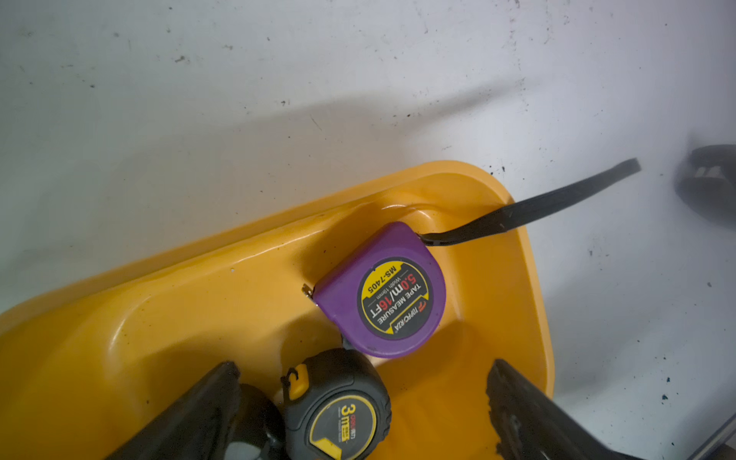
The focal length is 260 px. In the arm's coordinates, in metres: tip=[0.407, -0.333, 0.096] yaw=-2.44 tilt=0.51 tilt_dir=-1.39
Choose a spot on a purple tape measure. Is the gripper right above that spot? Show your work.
Purple tape measure: at (381, 294)
Spot straight below the gripper: (339, 319)
Gap right in the picture ≈ 0.025 m
Gap up in the picture ≈ 0.012 m
Picture right, in the arm's axes = (cos(yaw), sin(yaw)) = (cos(-2.44), sin(-2.44)) = (-0.764, -0.645)
Picture up, in the arm's axes = (-sin(yaw), cos(yaw)) = (0.645, -0.764)
Move = gap right × picture right + gap up × picture up = 0.025 × (-0.764, -0.645) + 0.012 × (0.645, -0.764) = (-0.011, -0.025) m
New position = tip + move = (0.407, -0.333) + (-0.011, -0.025) = (0.396, -0.358) m
Length of the move = √((-0.011)² + (-0.025)²) = 0.027 m
Lined up (within 0.02 m)? 0.027 ≥ 0.02, so no
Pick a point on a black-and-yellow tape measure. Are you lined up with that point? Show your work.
Black-and-yellow tape measure: at (335, 395)
Spot straight below the gripper: (339, 319)
Gap right in the picture ≈ -0.003 m
Gap up in the picture ≈ -0.038 m
Picture right, in the arm's axes = (cos(yaw), sin(yaw)) = (cos(-2.44), sin(-2.44)) = (-0.764, -0.645)
Picture up, in the arm's axes = (-sin(yaw), cos(yaw)) = (0.645, -0.764)
Move = gap right × picture right + gap up × picture up = -0.003 × (-0.764, -0.645) + (-0.038) × (0.645, -0.764) = (-0.022, 0.031) m
New position = tip + move = (0.407, -0.333) + (-0.022, 0.031) = (0.385, -0.302) m
Length of the move = √((-0.022)² + 0.031²) = 0.038 m
Lined up (within 0.02 m)? 0.038 ≥ 0.02, so no
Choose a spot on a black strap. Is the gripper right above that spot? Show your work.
Black strap: at (517, 214)
Spot straight below the gripper: (339, 319)
Gap right in the picture ≈ 0.083 m
Gap up in the picture ≈ 0.054 m
Picture right, in the arm's axes = (cos(yaw), sin(yaw)) = (cos(-2.44), sin(-2.44)) = (-0.764, -0.645)
Picture up, in the arm's axes = (-sin(yaw), cos(yaw)) = (0.645, -0.764)
Move = gap right × picture right + gap up × picture up = 0.083 × (-0.764, -0.645) + 0.054 × (0.645, -0.764) = (-0.029, -0.095) m
New position = tip + move = (0.407, -0.333) + (-0.029, -0.095) = (0.378, -0.428) m
Length of the move = √((-0.029)² + (-0.095)²) = 0.099 m
Lined up (within 0.02 m)? 0.099 ≥ 0.02, so no
